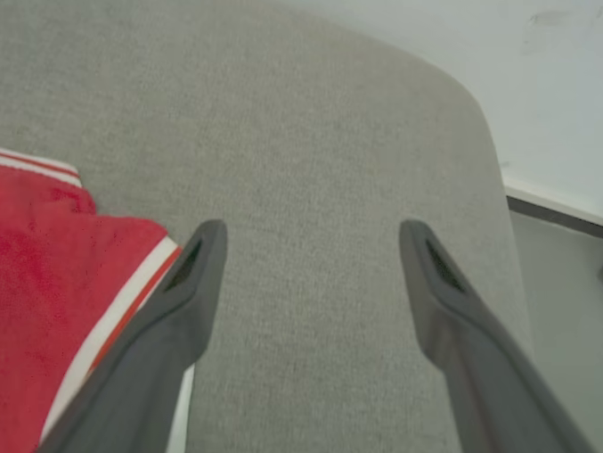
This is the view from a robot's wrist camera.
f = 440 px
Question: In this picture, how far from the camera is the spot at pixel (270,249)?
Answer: 10.5 inches.

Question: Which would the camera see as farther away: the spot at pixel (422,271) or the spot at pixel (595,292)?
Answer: The spot at pixel (595,292).

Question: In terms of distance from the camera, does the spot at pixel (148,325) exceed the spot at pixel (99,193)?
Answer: No.

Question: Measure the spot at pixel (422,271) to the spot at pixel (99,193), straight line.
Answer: 8.1 inches.

